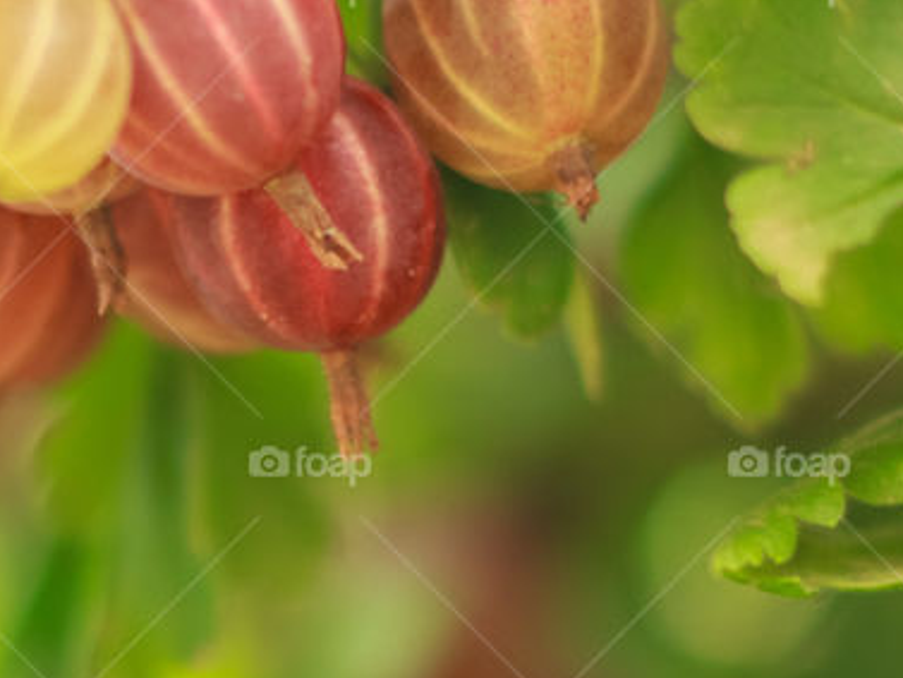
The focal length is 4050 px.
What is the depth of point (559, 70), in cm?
23.8
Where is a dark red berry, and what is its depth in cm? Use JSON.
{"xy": [307, 276], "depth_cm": 23.5}
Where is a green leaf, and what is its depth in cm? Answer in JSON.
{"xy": [870, 82], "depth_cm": 24.1}
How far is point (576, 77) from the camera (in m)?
0.24
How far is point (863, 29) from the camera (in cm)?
23.9
